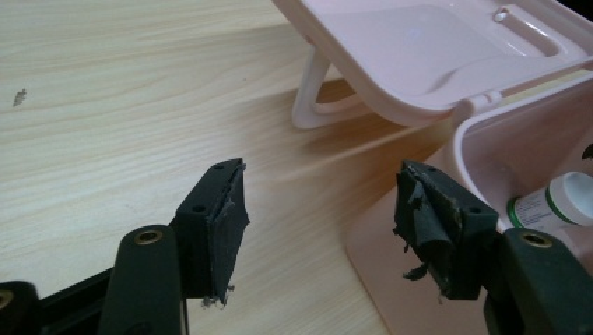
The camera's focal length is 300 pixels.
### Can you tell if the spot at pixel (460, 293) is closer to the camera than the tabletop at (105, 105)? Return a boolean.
True

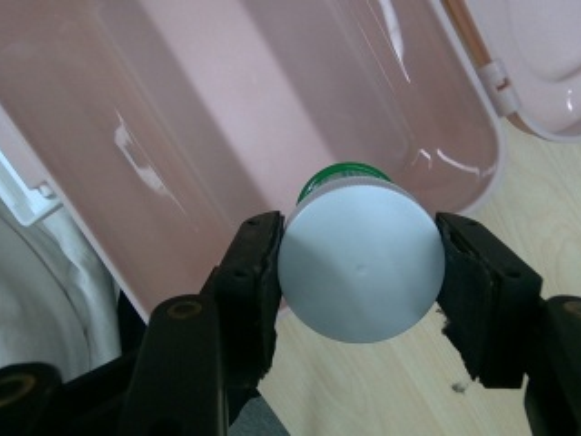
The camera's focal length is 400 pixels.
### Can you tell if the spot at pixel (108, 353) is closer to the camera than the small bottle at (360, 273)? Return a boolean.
False

